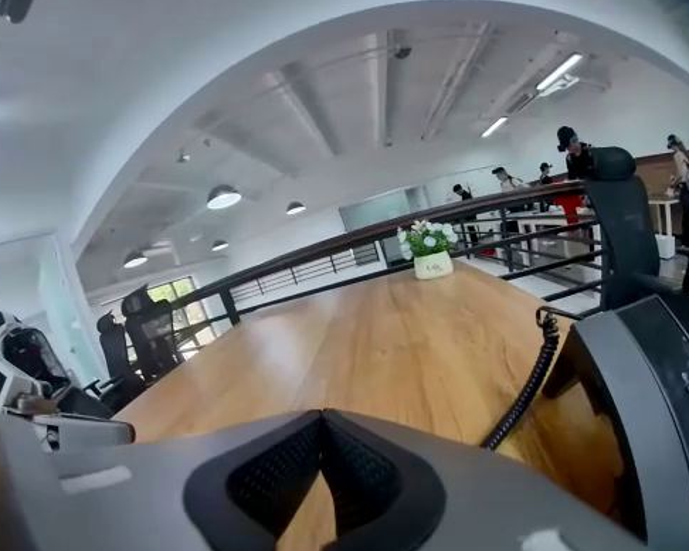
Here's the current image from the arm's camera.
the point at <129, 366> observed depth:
120.3 cm
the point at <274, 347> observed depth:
50.5 cm
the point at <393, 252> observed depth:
518.9 cm
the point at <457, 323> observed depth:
36.8 cm
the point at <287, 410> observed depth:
26.3 cm
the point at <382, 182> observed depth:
538.2 cm
